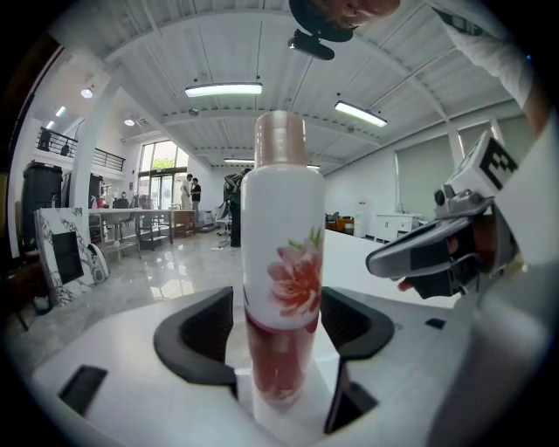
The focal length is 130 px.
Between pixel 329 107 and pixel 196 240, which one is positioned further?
pixel 196 240

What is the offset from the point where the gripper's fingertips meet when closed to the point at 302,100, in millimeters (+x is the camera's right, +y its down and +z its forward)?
(504, -2518, 1969)

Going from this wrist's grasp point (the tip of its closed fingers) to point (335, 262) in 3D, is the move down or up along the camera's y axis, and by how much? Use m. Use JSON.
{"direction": "down", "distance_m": 0.170}

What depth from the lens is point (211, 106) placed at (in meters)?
2.11

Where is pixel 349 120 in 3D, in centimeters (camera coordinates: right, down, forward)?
(175.3, -249.4, 248.3)

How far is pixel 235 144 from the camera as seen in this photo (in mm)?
3984

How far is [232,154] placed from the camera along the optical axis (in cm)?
434.4

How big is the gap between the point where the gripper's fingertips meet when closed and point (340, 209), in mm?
5862

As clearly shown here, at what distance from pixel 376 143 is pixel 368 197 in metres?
1.75

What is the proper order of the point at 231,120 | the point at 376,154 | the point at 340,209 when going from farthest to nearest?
the point at 340,209 → the point at 376,154 → the point at 231,120

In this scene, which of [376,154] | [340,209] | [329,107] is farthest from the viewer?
[340,209]

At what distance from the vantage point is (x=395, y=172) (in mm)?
2896

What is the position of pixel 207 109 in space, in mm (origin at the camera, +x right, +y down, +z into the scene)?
(-1519, -2482, 2159)

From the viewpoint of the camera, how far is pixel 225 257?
2.15m

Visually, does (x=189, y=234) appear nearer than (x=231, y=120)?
No

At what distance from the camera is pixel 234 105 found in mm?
2166

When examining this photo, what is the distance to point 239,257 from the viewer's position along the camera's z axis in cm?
219.5

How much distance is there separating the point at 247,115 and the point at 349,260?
318.7cm

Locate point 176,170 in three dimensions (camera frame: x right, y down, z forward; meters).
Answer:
(-4.356, -2.282, 4.735)

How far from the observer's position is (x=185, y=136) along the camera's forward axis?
3091 mm

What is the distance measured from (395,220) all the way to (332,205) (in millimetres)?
3235

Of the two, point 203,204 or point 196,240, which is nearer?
point 196,240

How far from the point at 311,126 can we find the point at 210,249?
3591 millimetres

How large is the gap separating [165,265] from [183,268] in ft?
1.07

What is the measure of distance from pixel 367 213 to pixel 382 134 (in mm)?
2516

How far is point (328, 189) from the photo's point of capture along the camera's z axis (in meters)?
5.87

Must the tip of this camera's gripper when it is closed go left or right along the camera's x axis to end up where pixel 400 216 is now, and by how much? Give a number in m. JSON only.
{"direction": "right", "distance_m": 2.904}
